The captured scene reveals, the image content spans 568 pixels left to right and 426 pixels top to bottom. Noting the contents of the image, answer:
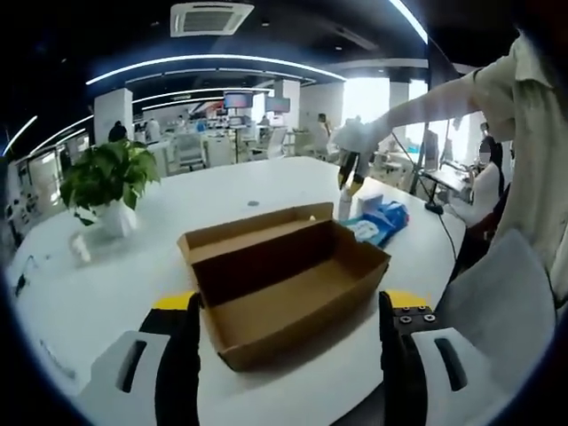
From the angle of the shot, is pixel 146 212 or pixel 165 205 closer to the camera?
pixel 146 212

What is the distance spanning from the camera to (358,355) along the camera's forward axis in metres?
0.206

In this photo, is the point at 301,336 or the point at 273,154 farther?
the point at 273,154

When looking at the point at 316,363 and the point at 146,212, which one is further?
the point at 146,212

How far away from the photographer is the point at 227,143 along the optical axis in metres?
2.916

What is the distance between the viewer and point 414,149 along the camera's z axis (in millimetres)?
3581

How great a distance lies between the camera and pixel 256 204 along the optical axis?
632 millimetres

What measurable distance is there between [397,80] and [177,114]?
6.906 metres

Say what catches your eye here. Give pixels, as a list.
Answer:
- potted plant [106, 182]
- white table [115, 284]
- pale sleeve [494, 89]

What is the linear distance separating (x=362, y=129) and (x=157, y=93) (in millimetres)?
6900

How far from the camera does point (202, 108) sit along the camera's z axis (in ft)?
17.462

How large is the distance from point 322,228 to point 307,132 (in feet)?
12.990

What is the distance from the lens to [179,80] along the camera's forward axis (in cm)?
390.8

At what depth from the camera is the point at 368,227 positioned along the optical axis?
0.465 m

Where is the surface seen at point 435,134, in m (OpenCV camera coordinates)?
(0.920, -0.491, 0.855)

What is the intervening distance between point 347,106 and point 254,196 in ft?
18.440

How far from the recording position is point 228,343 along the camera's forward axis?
0.217 metres

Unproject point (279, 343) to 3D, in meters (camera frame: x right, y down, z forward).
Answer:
(-0.015, 0.162, 0.188)
